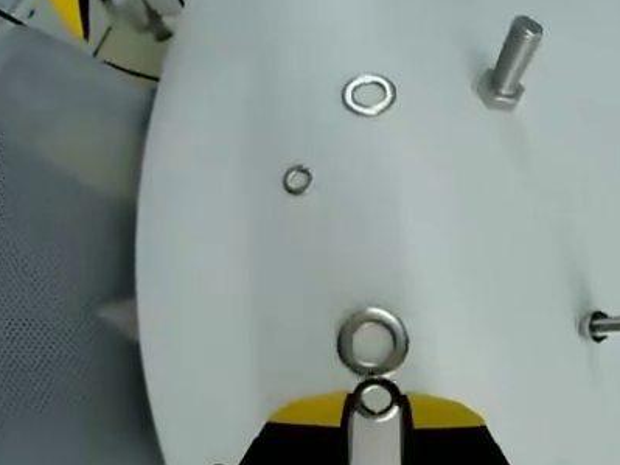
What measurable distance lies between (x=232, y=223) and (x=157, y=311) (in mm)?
73

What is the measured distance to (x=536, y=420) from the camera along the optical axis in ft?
0.402

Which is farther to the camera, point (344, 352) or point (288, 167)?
point (288, 167)

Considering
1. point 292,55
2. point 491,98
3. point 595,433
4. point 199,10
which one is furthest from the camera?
point 199,10

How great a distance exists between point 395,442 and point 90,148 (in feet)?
0.912

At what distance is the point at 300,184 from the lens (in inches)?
7.48

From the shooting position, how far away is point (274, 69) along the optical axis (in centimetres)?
22.6

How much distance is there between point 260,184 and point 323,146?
0.044 m

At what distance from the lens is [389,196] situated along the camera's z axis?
6.96 inches

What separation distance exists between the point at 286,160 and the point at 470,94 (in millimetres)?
129

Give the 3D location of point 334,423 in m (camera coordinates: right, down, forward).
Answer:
(0.005, 0.051, 0.078)

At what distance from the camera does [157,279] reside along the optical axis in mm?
193

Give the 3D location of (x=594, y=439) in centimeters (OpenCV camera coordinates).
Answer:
(15.8, 12.0, 10.7)

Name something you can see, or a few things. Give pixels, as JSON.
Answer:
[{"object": "washer", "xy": [375, 398]}]

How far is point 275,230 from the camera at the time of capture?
185 millimetres

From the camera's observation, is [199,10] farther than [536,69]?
Yes

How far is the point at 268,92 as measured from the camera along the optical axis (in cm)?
21.9

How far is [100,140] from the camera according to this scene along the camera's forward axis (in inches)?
8.42
